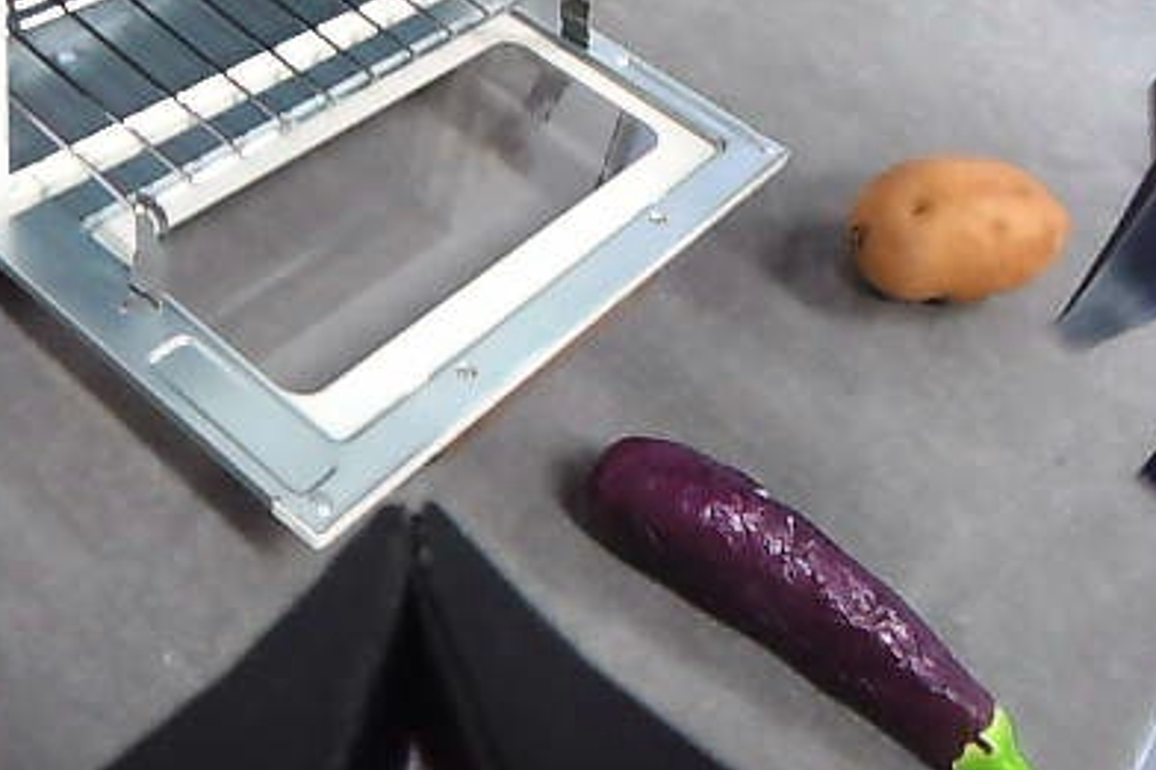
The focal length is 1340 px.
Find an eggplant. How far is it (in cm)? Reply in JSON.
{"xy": [670, 511], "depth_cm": 44.2}
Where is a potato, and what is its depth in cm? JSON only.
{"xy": [948, 225], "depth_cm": 55.3}
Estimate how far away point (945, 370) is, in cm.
56.3
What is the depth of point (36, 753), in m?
0.379
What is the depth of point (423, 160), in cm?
58.3
